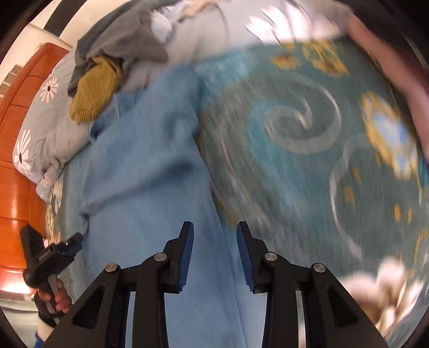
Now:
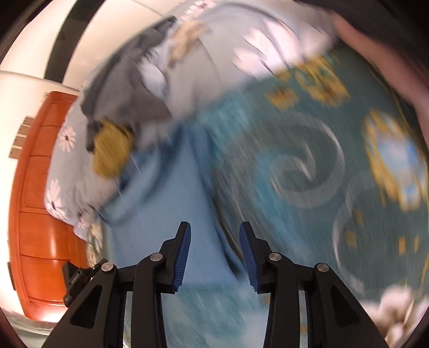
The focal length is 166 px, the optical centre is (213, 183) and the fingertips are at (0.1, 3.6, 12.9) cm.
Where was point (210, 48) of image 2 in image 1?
[226, 11]
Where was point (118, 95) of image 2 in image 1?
[122, 30]
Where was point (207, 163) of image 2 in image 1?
[195, 105]
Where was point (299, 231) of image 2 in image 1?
[293, 178]
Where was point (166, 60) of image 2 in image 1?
[178, 15]
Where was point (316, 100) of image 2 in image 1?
[318, 69]
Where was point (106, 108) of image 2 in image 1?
[104, 44]
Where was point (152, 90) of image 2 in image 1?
[157, 34]
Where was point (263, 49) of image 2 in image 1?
[278, 22]
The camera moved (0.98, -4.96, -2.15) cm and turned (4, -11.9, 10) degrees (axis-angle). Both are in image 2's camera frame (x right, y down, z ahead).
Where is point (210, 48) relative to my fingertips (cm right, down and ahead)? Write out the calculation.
In image 1: (226, 11)
Lens distortion: too large to triangulate
Estimated depth ≈ 16.7 cm
Right of the camera ≈ -0.5 cm
Down from the camera ≈ -18.2 cm
From the fingertips = (right, down, depth) − fingertips = (-0.5, -18.2, 16.7) − (0.1, 3.6, 12.9) = (-0.6, -21.8, 3.8) cm
Would closing now pinch that exact spot? no
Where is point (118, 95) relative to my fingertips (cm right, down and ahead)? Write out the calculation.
In image 1: (122, 30)
Lens distortion: too large to triangulate
Estimated depth ≈ 18.5 cm
Right of the camera ≈ -13.6 cm
Down from the camera ≈ -12.6 cm
From the fingertips = (right, down, depth) − fingertips = (-13.6, -12.6, 18.5) − (0.1, 3.6, 12.9) = (-13.7, -16.2, 5.6) cm
Would closing now pinch that exact spot? no
